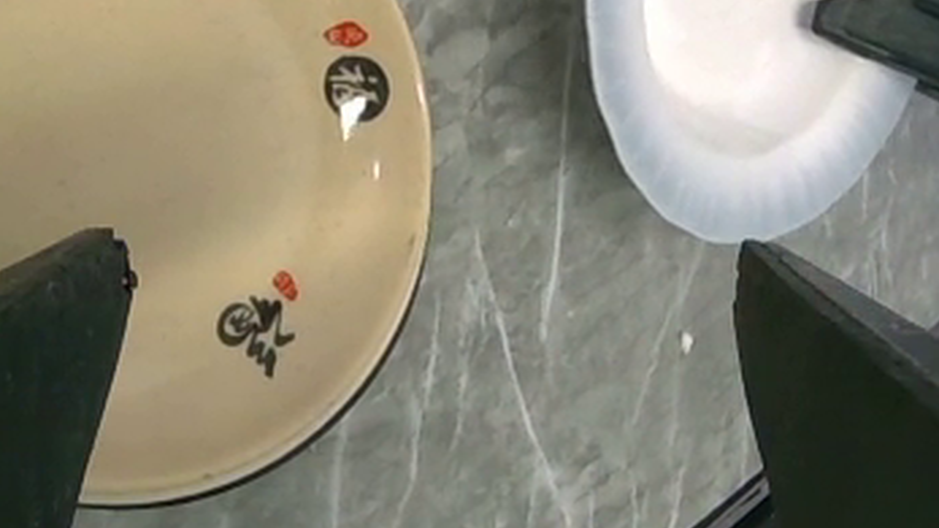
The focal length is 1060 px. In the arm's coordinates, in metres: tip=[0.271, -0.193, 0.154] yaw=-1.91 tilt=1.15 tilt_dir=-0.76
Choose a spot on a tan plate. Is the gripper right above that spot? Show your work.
Tan plate: at (96, 142)
Spot straight below the gripper: (49, 246)
Gap right in the picture ~ 0.001 m
Gap up in the picture ~ 0.024 m
Picture right, in the arm's axes = (cos(yaw), sin(yaw)) = (cos(-1.91), sin(-1.91)) = (-0.333, -0.943)
Picture up, in the arm's axes = (-sin(yaw), cos(yaw)) = (0.943, -0.333)
Move = gap right * picture right + gap up * picture up = 0.001 * (-0.333, -0.943) + 0.024 * (0.943, -0.333) = (0.022, -0.009) m
New position = tip + move = (0.271, -0.193) + (0.022, -0.009) = (0.293, -0.202) m
Length of the move = sqrt(0.022**2 + (-0.009)**2) = 0.024 m
Lined up (within 0.02 m)? 0.024 >= 0.02, so no
